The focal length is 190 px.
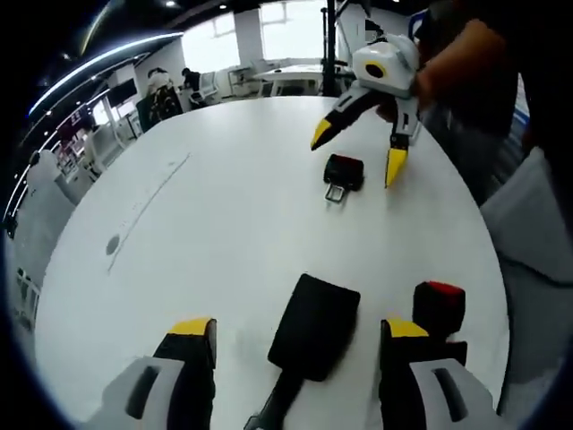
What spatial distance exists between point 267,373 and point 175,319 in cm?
11.3

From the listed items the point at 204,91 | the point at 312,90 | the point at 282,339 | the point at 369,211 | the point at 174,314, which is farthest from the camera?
the point at 204,91

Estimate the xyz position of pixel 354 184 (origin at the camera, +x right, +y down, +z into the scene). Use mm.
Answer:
(82, -61, 243)

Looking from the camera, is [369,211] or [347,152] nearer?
[369,211]

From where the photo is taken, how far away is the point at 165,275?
0.192 meters

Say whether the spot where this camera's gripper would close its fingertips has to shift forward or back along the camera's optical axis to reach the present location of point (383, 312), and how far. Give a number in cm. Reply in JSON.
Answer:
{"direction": "forward", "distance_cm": 3.7}

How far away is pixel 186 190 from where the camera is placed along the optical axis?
0.297 meters

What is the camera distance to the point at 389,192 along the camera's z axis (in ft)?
0.829

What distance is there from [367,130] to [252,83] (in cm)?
420.5

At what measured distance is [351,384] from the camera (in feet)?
0.375

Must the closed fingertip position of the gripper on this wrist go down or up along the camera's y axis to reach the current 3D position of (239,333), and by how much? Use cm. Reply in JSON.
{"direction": "down", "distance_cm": 3.8}

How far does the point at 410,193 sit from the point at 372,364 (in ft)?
0.784

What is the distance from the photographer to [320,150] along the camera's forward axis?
33.7cm

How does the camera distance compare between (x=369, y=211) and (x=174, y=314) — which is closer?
(x=174, y=314)

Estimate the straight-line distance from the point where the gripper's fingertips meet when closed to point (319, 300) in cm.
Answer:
2.8

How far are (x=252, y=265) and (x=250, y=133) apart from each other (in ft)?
1.197

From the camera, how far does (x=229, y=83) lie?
2.894 meters

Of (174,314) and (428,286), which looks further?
(174,314)

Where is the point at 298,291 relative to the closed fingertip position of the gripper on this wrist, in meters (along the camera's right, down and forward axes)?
(0.000, -0.009, 0.028)

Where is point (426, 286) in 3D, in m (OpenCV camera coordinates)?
(0.122, 0.052, 0.138)

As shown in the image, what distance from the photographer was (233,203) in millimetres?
259

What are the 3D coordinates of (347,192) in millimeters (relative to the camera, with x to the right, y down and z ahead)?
(76, -52, 256)

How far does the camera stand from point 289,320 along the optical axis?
13.1 centimetres

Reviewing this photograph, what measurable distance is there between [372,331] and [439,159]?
1.326ft

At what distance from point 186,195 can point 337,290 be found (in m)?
0.284

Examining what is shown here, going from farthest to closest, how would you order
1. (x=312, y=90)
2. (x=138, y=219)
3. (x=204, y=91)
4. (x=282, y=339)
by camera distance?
(x=204, y=91) > (x=312, y=90) > (x=138, y=219) > (x=282, y=339)

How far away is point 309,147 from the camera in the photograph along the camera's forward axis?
347 millimetres
